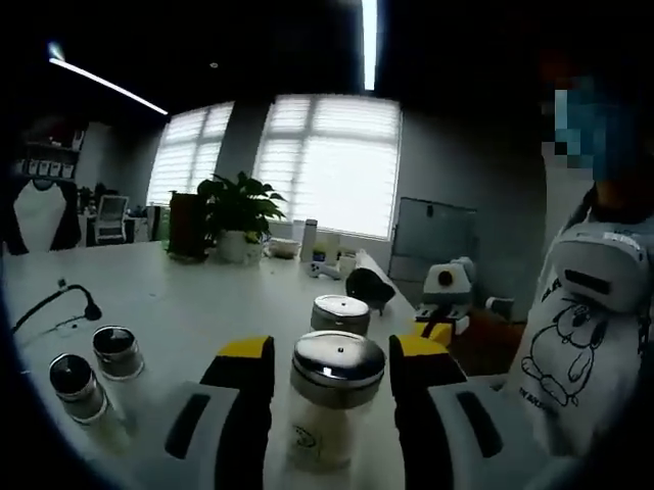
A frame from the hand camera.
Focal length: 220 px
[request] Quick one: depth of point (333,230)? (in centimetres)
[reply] 245.6 centimetres.
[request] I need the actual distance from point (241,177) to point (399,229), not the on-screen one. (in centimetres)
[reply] 170.3 centimetres.
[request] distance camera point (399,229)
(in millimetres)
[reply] 2147 millimetres.
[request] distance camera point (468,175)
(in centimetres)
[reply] 212.2 centimetres.
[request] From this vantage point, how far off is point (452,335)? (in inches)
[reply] 10.0 inches.
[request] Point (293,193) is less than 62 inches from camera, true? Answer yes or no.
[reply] No.
